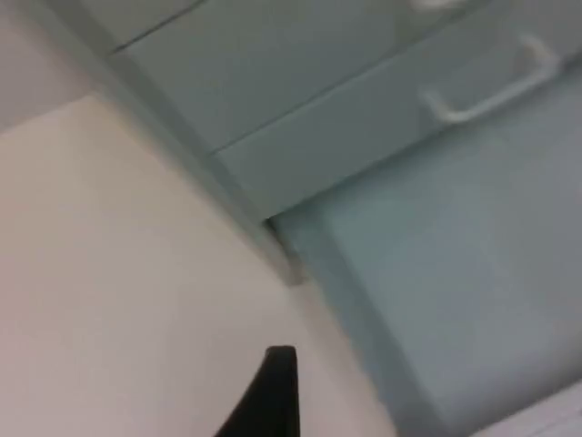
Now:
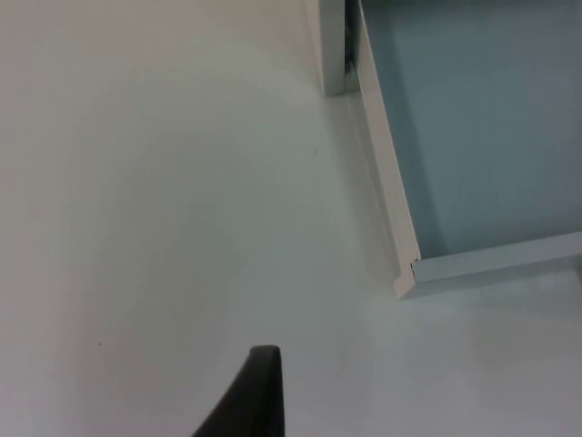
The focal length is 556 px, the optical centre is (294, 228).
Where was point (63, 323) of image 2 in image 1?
out of view
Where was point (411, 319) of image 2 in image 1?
out of view
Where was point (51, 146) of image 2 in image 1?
[54, 410]
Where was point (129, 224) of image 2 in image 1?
out of view
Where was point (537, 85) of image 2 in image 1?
[474, 228]
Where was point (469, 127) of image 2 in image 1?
[423, 287]
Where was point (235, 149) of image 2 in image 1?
[216, 367]
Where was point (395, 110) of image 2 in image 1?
[350, 290]
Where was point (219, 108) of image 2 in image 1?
[194, 330]
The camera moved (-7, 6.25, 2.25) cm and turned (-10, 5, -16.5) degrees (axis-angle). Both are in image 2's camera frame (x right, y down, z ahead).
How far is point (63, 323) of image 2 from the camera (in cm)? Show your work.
Match in image 1: out of view, so can't triangulate
Depth by eye ≈ 36.3 cm
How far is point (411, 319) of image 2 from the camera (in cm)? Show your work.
Match in image 1: out of view, so can't triangulate
Depth by eye ≈ 34.6 cm
